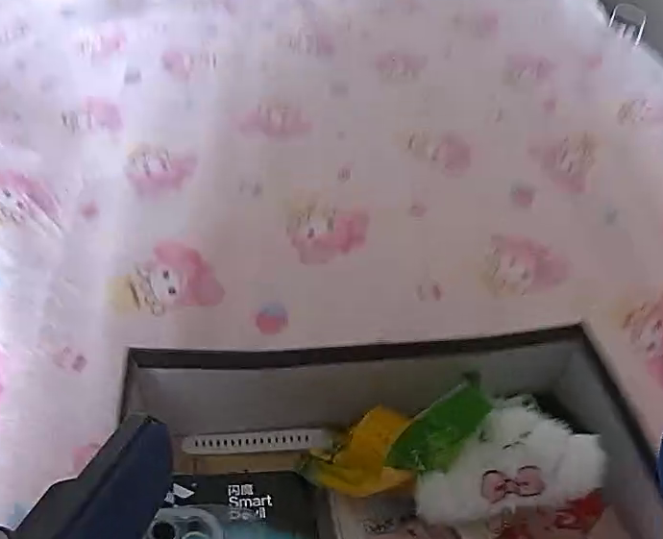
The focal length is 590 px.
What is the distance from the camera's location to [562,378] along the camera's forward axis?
0.39m

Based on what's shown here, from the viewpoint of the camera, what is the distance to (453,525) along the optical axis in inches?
12.51

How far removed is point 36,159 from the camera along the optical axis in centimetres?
63.0

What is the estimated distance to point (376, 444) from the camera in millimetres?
342

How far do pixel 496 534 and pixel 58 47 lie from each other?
3.065 feet

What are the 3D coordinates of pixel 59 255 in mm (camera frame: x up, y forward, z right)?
(13, 537, -268)

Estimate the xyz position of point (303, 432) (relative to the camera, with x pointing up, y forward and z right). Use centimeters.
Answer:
(-10.7, 38.1, -2.0)

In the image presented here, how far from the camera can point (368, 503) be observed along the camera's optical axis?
0.34 metres

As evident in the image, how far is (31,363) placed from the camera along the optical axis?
0.45 meters

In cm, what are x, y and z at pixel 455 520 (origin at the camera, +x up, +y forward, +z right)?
(-14.5, 31.4, 6.8)

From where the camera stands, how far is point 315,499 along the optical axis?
1.125 ft

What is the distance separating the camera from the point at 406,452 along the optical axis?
0.33 meters

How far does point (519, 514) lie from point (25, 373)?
394mm

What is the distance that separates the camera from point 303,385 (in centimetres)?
36.1
